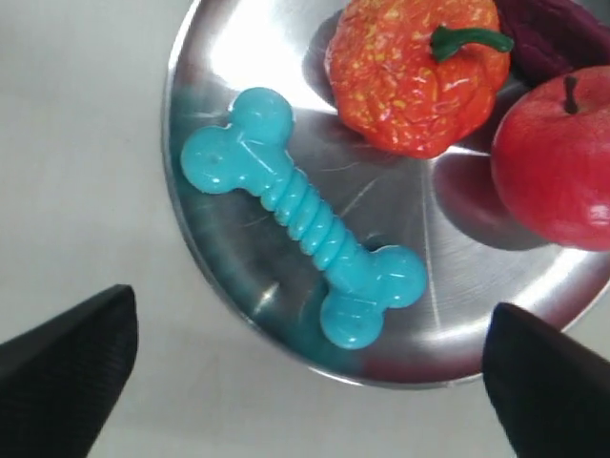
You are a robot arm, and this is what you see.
Question: Is a leftward sweep from the image centre the one that risks meeting the red apple?
Answer: no

Question: For someone facing the lens head-on, which arm, right or left, could reach the silver plate @ (x=437, y=207) without crossing their body?
Answer: left

